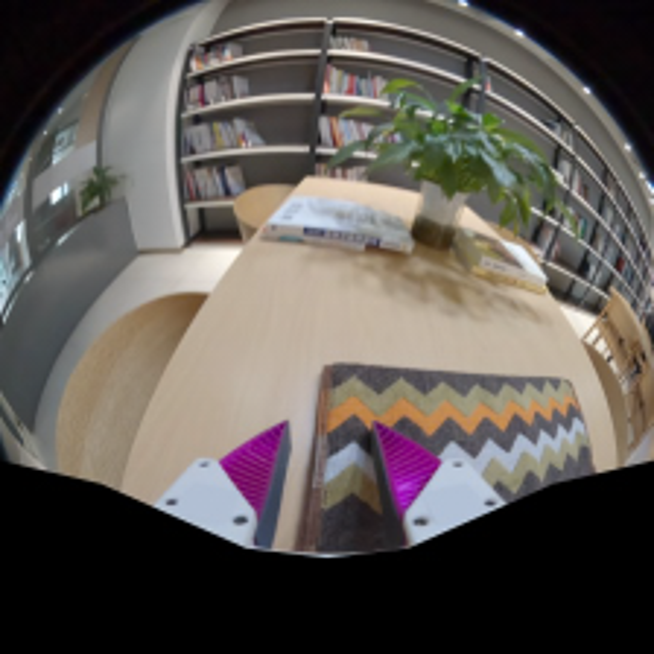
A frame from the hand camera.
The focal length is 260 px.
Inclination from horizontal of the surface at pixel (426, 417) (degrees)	1
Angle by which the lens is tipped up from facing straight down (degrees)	46
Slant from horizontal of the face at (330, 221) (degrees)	2
